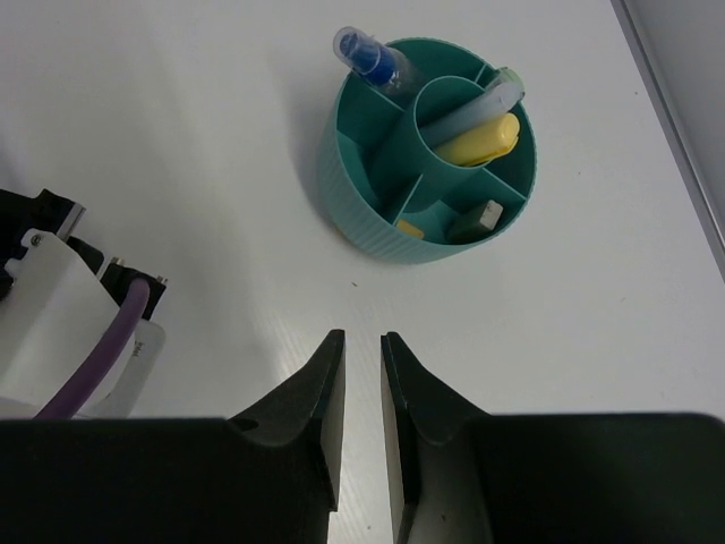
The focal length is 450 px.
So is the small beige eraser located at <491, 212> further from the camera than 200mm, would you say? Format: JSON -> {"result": true}
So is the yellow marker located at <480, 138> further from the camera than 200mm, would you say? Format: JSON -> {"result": true}
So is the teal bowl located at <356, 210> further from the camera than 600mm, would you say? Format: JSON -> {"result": false}
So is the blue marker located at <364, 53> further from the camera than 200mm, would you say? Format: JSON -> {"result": true}
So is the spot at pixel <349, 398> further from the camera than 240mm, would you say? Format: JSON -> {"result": true}
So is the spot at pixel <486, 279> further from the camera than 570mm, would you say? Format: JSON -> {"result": false}
